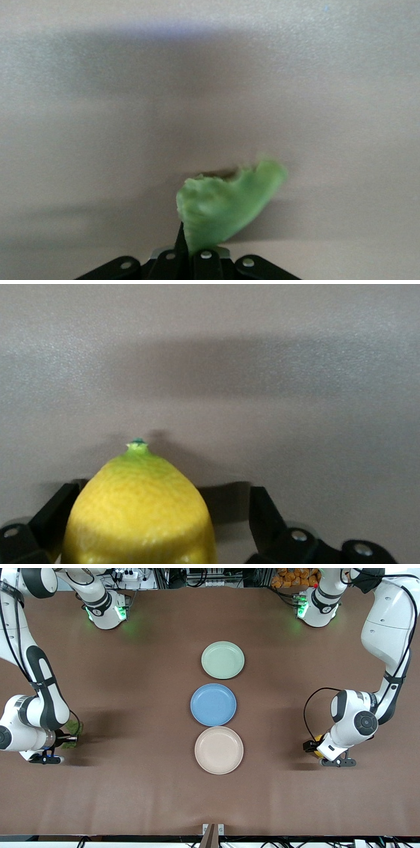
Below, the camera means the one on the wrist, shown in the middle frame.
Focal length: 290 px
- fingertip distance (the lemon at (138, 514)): 0.064 metres
